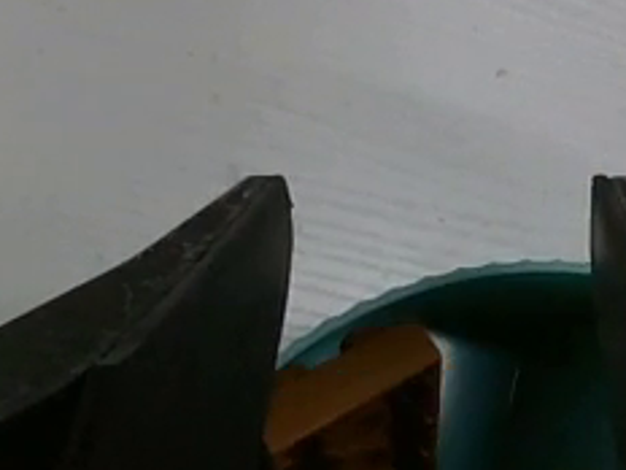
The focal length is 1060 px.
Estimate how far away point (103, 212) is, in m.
0.251
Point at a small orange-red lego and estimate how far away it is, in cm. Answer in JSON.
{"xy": [349, 433], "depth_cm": 17.4}
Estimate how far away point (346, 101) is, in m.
0.277
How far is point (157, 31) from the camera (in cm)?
26.9
